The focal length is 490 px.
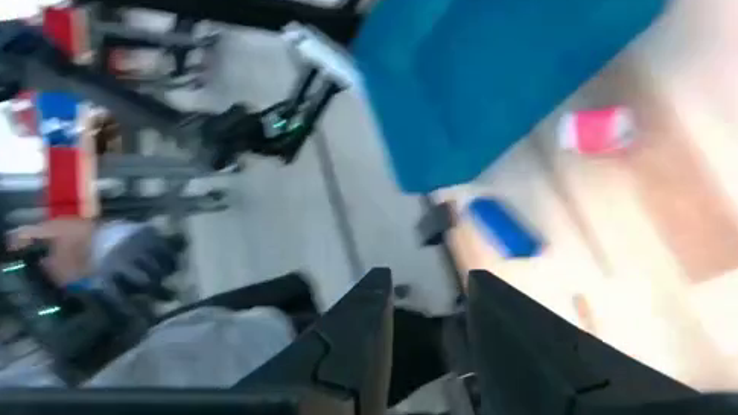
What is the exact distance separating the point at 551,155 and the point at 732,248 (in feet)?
0.466

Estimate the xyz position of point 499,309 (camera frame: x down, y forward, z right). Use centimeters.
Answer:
(1.7, 8.3, 2.2)

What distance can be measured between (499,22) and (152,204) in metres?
3.838

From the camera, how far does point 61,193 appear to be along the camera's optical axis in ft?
10.110

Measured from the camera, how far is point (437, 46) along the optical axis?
494 millimetres

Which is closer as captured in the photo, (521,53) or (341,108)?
(521,53)

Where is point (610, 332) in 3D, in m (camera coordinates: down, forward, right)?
(0.090, 0.350, 0.175)

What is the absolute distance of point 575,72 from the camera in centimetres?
32.9

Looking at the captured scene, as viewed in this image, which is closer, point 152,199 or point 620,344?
point 620,344

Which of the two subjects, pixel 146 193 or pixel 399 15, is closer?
pixel 399 15

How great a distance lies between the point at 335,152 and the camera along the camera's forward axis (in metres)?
2.421

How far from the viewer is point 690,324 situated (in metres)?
0.304

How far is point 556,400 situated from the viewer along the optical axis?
0.204ft

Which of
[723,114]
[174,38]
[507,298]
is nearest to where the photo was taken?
[507,298]

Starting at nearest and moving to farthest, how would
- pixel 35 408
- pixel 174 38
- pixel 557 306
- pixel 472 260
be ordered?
1. pixel 35 408
2. pixel 557 306
3. pixel 472 260
4. pixel 174 38

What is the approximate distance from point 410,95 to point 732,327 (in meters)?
0.330

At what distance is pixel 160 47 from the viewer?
3.821 m

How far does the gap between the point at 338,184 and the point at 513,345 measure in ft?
7.668

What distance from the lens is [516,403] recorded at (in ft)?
0.249

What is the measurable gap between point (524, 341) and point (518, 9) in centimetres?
39.8

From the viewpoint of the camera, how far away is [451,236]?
49.1 cm

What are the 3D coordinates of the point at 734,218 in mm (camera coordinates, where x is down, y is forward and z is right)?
(6, 280, 214)

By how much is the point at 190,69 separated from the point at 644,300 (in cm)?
424.0
